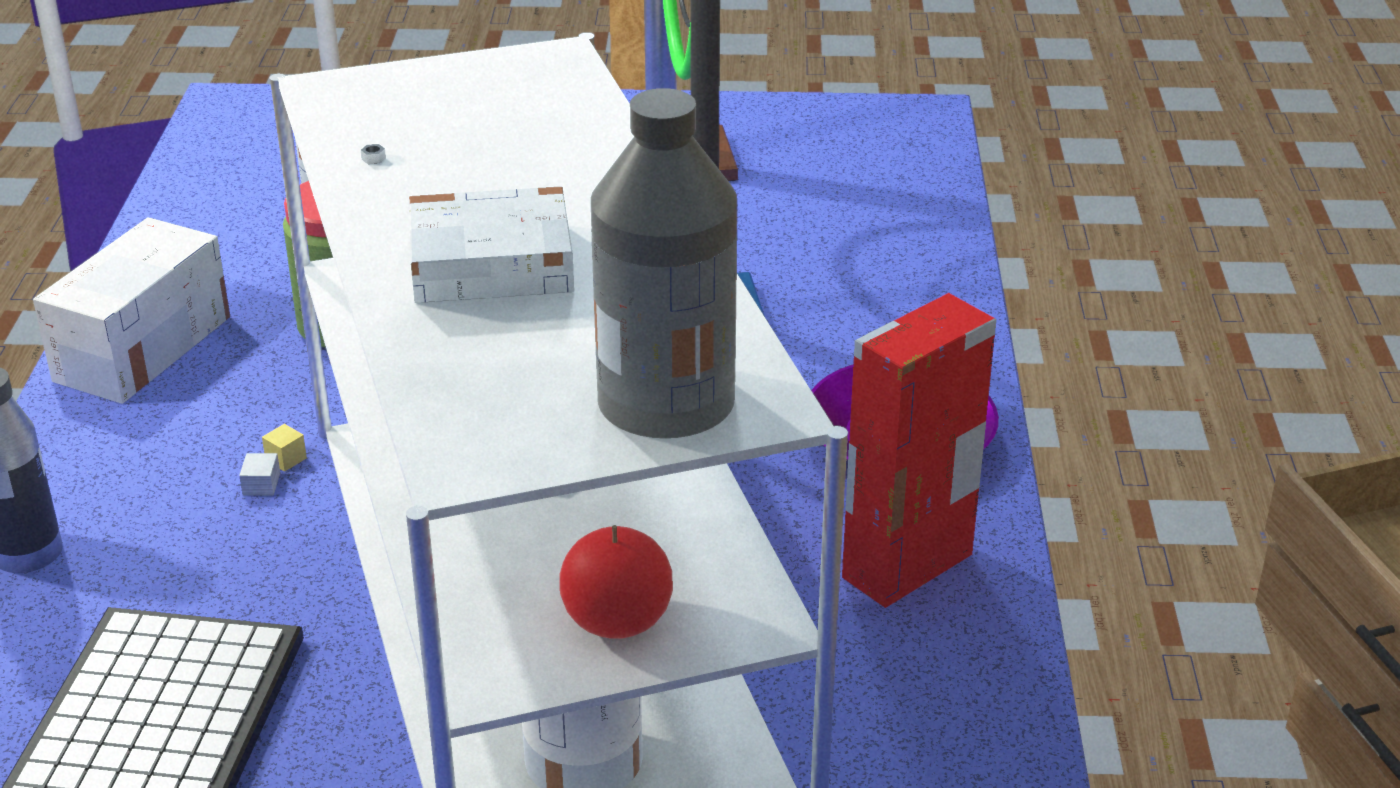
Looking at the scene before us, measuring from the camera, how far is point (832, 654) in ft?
3.42

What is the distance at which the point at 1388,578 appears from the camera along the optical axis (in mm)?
1932

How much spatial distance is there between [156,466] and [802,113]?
73.7 centimetres

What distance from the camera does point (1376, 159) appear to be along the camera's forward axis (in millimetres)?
3762

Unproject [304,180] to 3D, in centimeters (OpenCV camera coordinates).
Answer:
(-31.6, -17.0, 157.5)

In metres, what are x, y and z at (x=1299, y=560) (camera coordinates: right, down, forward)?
(0.631, 0.175, 2.077)

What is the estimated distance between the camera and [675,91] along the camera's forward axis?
35.58 inches

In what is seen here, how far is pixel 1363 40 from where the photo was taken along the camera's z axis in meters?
4.20

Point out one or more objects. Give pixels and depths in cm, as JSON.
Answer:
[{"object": "box", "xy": [490, 244], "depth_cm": 106.0}]

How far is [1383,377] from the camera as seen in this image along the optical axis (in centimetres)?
316.4

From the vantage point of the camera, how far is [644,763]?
1170 mm

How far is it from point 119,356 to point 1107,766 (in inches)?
57.45

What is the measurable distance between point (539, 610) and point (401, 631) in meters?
0.22

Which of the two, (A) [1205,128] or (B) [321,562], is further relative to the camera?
(A) [1205,128]

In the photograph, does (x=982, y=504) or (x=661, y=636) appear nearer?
(x=661, y=636)

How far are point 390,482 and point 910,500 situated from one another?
0.33 m

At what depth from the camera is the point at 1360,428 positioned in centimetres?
305.0

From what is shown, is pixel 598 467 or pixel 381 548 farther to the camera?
pixel 381 548
